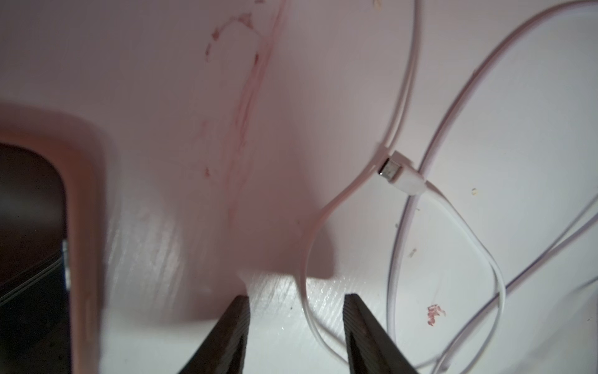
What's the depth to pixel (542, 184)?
134 mm.
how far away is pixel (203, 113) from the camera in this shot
77 mm.
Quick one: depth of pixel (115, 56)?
67 mm.
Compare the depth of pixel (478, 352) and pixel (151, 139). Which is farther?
Pixel (478, 352).
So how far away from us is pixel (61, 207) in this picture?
67 mm.
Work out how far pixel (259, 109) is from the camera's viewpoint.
82 mm.
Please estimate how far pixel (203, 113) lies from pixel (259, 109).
21 mm.
